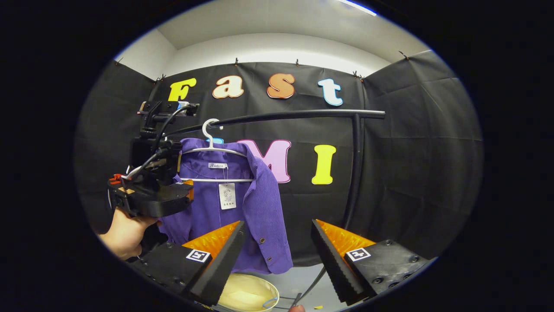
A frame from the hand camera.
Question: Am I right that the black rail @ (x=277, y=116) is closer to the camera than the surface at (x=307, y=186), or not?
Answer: yes

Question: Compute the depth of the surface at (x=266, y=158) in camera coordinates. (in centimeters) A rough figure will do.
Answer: 85 centimeters

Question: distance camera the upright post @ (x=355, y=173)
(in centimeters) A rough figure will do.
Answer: 23 centimeters

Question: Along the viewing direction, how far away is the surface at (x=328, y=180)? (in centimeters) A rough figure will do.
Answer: 91 centimeters

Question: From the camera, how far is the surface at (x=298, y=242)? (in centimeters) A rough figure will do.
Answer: 89 centimeters

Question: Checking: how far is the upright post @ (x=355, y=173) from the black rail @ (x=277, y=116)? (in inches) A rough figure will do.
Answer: 8 inches

